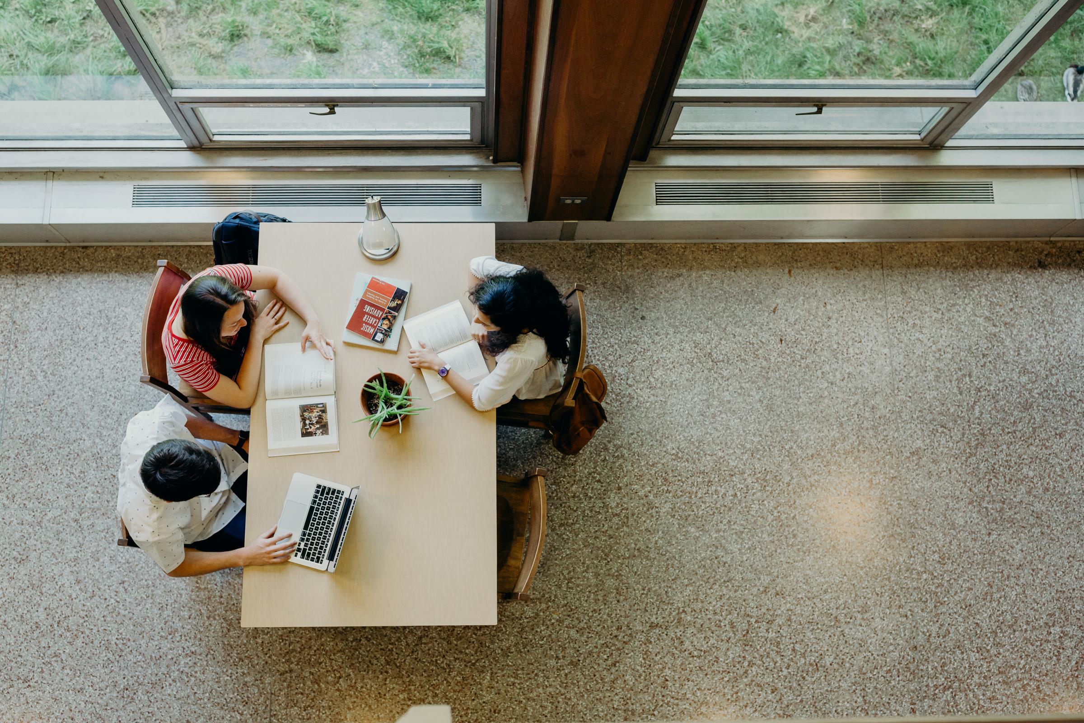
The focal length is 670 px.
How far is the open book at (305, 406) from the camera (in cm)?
210.9
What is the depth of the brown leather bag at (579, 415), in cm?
244.1
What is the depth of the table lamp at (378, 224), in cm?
218.2
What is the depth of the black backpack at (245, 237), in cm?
238.7
